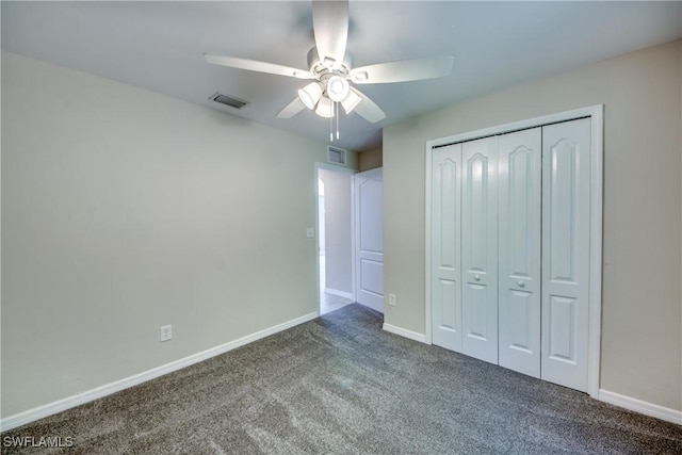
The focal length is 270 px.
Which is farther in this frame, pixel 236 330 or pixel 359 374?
pixel 236 330

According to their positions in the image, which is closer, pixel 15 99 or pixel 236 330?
pixel 15 99

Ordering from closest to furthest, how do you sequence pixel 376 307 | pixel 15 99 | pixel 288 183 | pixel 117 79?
1. pixel 15 99
2. pixel 117 79
3. pixel 288 183
4. pixel 376 307

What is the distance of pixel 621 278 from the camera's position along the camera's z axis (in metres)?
1.81

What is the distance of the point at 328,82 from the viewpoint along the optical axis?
1.47 metres

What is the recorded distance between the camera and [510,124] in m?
2.21

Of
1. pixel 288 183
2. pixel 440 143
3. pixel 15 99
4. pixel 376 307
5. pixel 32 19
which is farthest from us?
pixel 376 307

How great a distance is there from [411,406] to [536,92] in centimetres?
252

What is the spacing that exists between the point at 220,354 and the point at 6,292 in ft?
5.05

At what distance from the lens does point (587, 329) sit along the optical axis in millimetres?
1930

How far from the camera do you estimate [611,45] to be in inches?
66.3

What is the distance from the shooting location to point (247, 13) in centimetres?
140

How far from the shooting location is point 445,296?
2.65m

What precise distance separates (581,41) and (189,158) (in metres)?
2.98

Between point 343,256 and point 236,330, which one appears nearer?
point 236,330

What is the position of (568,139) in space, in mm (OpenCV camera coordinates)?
(1673, -651, 1988)

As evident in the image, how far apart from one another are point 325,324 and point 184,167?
229 cm

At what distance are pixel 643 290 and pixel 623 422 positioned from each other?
2.75 ft

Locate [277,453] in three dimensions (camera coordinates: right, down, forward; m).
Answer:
(-0.35, 1.26, 1.51)

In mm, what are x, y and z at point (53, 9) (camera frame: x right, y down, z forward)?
(-1453, -1106, 1368)

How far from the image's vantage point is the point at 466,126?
2.46 meters

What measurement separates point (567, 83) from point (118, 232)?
3524 millimetres

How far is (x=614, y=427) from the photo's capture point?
5.43 ft
